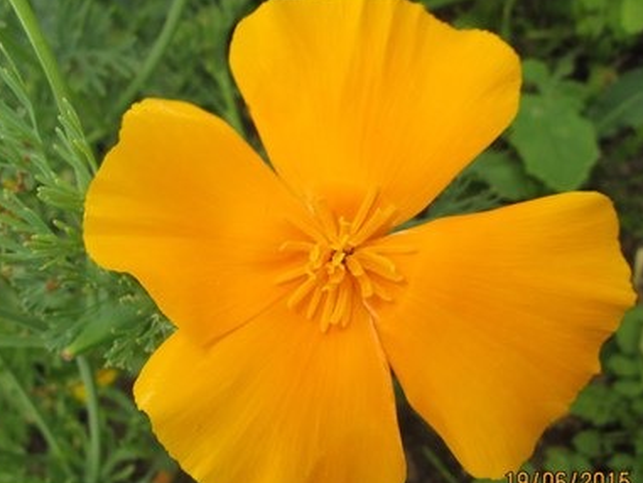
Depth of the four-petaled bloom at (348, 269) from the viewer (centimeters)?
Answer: 17.2cm.
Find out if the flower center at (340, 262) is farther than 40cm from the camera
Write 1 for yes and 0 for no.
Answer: 0
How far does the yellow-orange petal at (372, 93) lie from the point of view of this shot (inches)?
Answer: 6.8in.
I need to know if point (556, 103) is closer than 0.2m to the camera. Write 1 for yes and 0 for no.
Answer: 0
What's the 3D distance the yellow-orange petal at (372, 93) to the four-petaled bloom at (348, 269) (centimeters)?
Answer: 2.2cm.
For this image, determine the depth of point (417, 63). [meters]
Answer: 0.173m.
